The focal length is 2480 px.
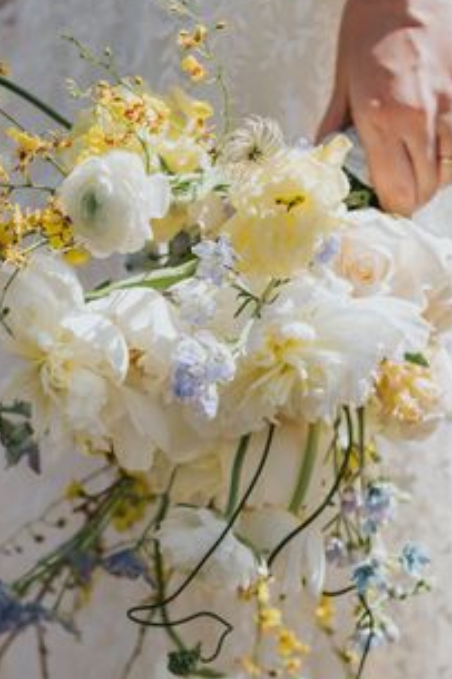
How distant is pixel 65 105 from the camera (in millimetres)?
2372

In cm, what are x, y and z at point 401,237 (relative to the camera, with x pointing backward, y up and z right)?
(-193, 8, 14)

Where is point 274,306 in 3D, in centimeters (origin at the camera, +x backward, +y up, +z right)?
(-182, 2, 4)

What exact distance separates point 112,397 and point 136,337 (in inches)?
1.9

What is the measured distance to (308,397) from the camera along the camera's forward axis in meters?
1.81

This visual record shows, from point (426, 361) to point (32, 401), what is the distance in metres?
0.31

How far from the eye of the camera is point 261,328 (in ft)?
5.92

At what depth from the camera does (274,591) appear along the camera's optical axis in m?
2.22

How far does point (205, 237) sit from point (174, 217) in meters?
0.03

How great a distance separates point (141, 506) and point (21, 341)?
0.28m

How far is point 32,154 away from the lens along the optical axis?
1879mm

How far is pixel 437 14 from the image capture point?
6.66ft

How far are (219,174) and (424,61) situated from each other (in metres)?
0.23

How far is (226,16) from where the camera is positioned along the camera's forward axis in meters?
2.18

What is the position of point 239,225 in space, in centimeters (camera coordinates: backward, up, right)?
(-181, 8, 1)

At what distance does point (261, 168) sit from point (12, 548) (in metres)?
0.77

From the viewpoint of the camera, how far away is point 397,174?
6.60 ft

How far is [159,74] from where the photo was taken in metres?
2.24
